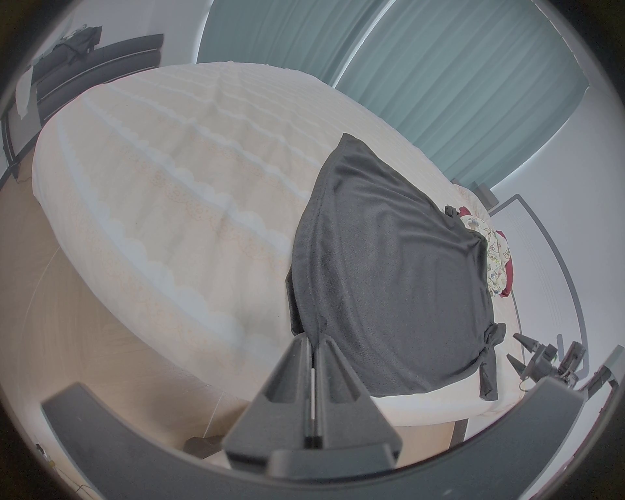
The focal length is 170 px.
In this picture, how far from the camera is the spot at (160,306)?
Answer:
about 8.5 centimetres
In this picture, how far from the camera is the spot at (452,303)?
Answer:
about 22.1 centimetres
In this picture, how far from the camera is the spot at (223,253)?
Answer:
about 11.6 centimetres
